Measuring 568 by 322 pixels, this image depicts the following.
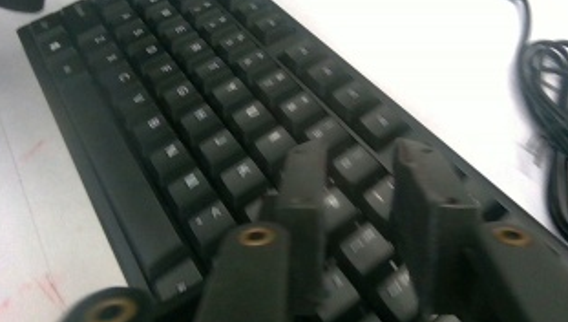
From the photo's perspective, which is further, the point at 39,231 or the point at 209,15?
the point at 209,15

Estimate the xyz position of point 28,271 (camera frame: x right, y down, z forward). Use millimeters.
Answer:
(-103, 45, 172)

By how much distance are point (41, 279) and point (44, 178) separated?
0.051 metres

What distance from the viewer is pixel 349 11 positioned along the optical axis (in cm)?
24.1

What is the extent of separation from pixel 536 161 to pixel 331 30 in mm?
133

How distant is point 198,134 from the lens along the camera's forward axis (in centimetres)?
17.5

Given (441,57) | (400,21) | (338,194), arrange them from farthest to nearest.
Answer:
(400,21), (441,57), (338,194)

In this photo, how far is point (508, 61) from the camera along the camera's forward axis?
0.663ft

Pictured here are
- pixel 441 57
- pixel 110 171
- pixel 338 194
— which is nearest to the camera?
pixel 338 194

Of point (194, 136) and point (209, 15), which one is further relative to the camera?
point (209, 15)

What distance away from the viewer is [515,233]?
67mm

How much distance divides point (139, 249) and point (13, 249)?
6.7cm

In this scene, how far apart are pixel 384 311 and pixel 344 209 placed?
3.7 centimetres

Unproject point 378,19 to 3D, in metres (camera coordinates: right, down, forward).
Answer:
(0.058, -0.086, 0.233)

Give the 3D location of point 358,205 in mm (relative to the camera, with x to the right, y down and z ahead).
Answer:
(28, 17, 147)

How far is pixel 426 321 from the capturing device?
120 millimetres

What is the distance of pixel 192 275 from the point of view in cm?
14.0

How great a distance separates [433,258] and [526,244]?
17mm

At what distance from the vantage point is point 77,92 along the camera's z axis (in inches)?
8.01

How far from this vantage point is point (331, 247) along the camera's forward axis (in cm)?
13.9

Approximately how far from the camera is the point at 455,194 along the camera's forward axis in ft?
0.245

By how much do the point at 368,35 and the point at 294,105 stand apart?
0.275ft

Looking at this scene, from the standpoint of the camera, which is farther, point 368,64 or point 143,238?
point 368,64
